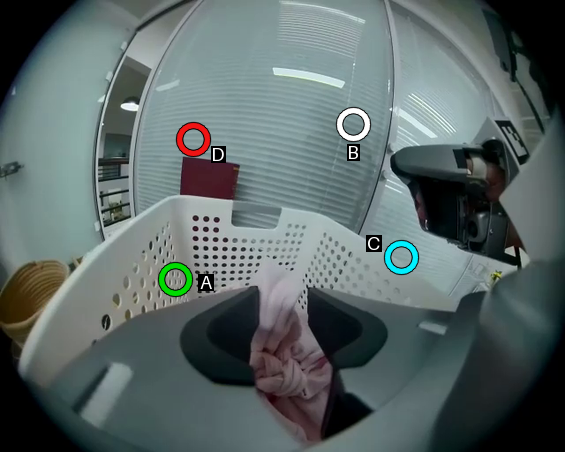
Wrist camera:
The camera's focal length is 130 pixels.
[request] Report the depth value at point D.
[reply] 413 mm.
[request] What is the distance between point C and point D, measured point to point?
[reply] 1045 mm.
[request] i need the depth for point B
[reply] 361 mm.
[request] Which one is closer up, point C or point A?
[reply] Point A.
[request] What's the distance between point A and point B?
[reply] 618 mm.
